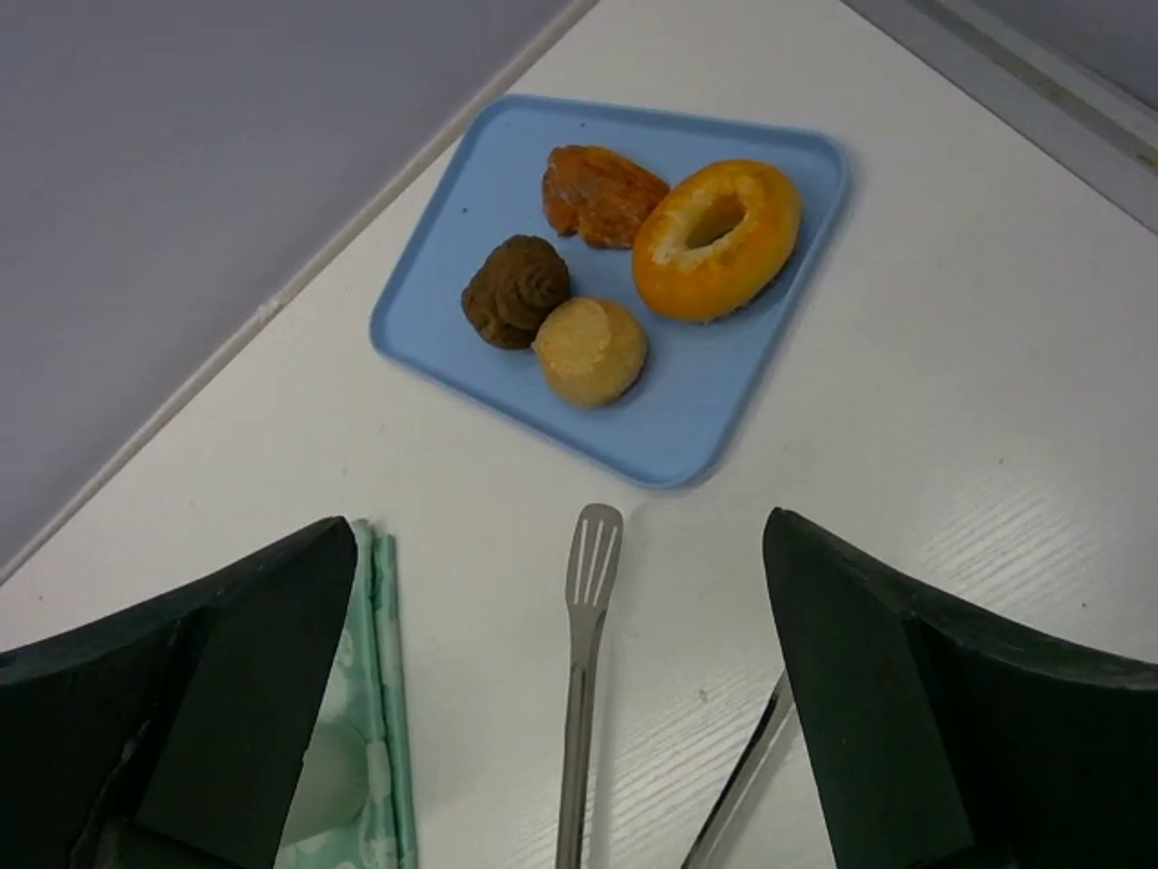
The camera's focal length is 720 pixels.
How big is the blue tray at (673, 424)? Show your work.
Physical span ≈ 22.4 cm
Opposite edges: (526, 424), (680, 115)
Apparent span = √((680 − 526)² + (424 − 115)²) = 345 px
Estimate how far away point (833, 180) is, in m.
0.40
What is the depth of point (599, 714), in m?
0.37
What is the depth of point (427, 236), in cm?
55.2
